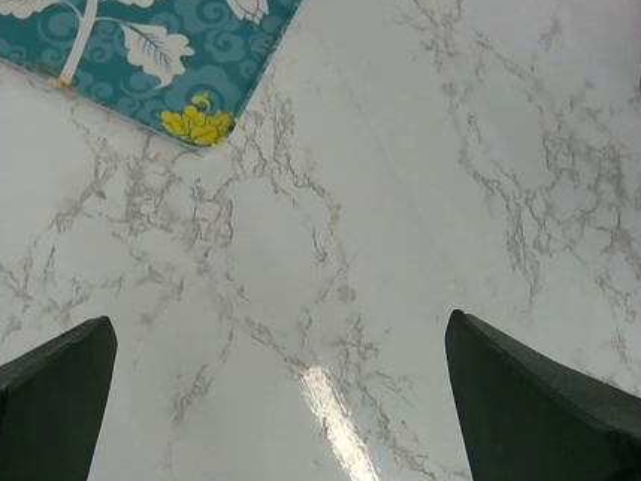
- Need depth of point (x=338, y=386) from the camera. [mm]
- Point (x=338, y=386) sits about 381 mm away.
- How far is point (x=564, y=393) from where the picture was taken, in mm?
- Approximately 92 mm.
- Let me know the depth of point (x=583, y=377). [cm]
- 10.1 cm or so.
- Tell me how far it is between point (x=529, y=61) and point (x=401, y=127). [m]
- Looks like 0.142 m.
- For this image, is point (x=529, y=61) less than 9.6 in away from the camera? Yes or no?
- no
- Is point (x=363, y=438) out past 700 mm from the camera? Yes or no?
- no
